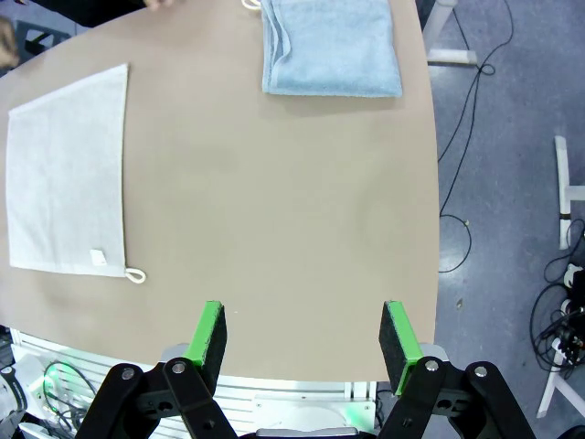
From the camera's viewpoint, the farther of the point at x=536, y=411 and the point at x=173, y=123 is the point at x=536, y=411.
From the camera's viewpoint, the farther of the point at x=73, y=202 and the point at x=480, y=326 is the point at x=480, y=326.
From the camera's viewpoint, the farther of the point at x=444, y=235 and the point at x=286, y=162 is the point at x=444, y=235.
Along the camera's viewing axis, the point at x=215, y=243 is 44.4 centimetres out.
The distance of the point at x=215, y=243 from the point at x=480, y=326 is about 127.7 centimetres.
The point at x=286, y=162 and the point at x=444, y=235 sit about 102.7 centimetres from each other.
